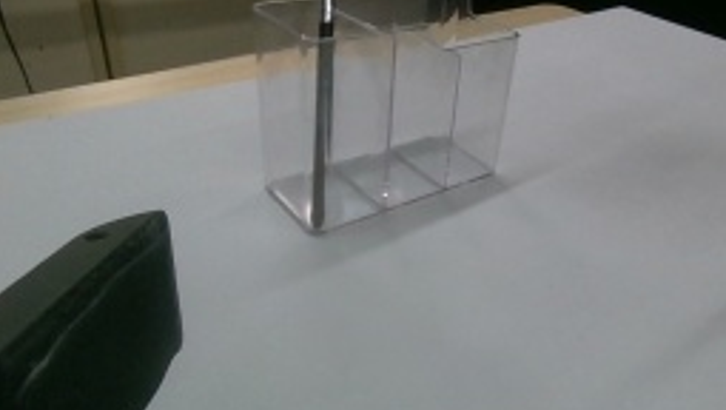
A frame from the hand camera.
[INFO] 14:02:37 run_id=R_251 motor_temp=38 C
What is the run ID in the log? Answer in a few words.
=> R_251
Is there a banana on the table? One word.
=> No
I'd like to know which is nearer the camera: the point at [550, 180] or the organiser near [391, 106].
=> The organiser near [391, 106].
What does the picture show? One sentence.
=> A clear plastic holder with compartments stands on a white surface with a thin, dark stick-like object upright in it, and a dark gripper part is at the lower left.
Tell me if the point at [95, 303] is beyond 10 cm from the camera. Answer yes or no.
=> No.
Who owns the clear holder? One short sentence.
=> The photo can't tell me who owns it.
